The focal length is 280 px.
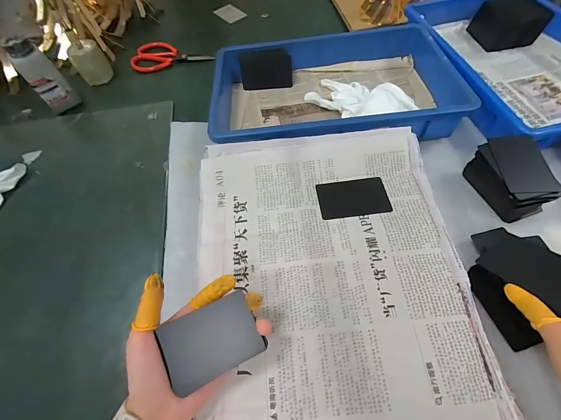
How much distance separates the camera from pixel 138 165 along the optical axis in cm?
44.4

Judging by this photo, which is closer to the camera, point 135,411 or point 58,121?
point 135,411

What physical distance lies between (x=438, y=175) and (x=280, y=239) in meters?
0.251

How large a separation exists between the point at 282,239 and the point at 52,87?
48.6 cm

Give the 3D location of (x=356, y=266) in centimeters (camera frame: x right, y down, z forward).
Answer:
(8.3, 6.1, 30.0)

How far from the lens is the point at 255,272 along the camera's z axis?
12.07 inches

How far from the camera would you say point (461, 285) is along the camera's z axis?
0.952 ft

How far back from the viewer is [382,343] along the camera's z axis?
26.2 centimetres

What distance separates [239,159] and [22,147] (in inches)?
17.32

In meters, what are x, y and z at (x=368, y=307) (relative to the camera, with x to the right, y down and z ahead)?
(0.088, 0.098, 0.278)

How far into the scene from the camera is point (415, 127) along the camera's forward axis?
38.5 centimetres

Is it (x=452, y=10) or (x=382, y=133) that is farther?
(x=452, y=10)

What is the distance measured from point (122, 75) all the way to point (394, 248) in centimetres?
61.0

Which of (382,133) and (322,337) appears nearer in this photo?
(322,337)

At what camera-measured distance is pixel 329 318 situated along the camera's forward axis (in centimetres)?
27.5

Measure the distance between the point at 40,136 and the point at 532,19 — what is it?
2.998ft

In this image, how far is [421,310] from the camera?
27.5cm

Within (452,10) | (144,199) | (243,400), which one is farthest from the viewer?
(452,10)

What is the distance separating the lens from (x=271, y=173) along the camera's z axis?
36.3 centimetres

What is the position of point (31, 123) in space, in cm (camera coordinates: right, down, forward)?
(-44.7, -15.6, 49.8)

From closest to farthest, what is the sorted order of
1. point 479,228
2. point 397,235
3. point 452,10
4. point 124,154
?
1. point 397,235
2. point 479,228
3. point 124,154
4. point 452,10

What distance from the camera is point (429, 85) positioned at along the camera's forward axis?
1.526 feet

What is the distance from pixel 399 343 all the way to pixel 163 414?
0.214 meters
